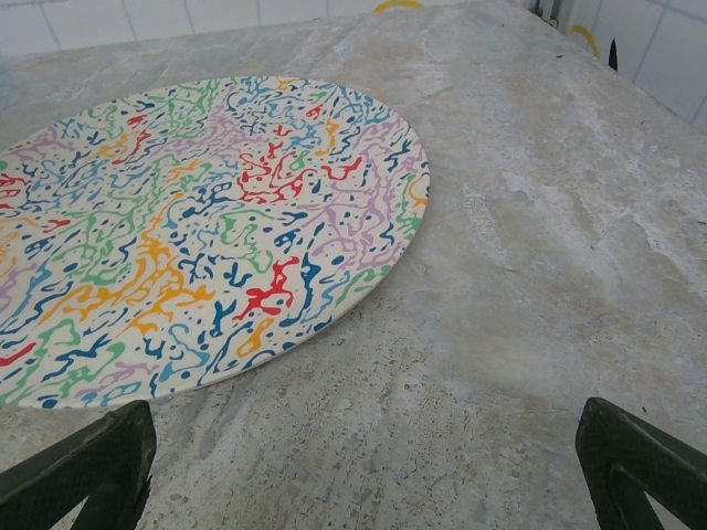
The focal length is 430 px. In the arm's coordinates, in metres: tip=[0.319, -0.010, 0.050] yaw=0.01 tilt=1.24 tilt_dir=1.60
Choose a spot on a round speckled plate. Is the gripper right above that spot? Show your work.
Round speckled plate: at (189, 232)
Going straight down, the gripper lands at: (376, 489)
Gap right in the image ≈ -0.086 m
Gap up in the image ≈ 0.113 m
Image right, in the arm's axes = (cos(yaw), sin(yaw)) = (cos(0.01), sin(0.01)) = (1.000, 0.010)
Image up, in the arm's axes = (-sin(yaw), cos(yaw)) = (-0.010, 1.000)
Move = gap right × image right + gap up × image up = -0.086 × (1.000, 0.010) + 0.113 × (-0.010, 1.000) = (-0.087, 0.112) m
Goal = tip + move = (0.319, -0.010) + (-0.087, 0.112) = (0.232, 0.102) m
Length of the move = √((-0.087)² + 0.112²) = 0.142 m
Lined up (within 0.02 m)? 0.142 ≥ 0.02, so no
